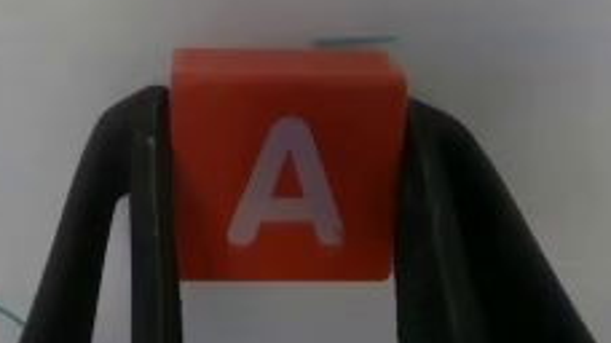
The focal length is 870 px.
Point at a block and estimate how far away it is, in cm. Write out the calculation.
Pixel: (285, 116)
Opposite edges: (289, 49), (289, 280)
Apparent span = 280 - 49 = 231 px
Actual span ≈ 3.1 cm
Depth = focal length × actual span / apparent span = 870 × 3.1 / 231 = 11.7 cm
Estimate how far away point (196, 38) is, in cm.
12.2
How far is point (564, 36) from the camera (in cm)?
12.4
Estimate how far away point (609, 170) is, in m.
0.131
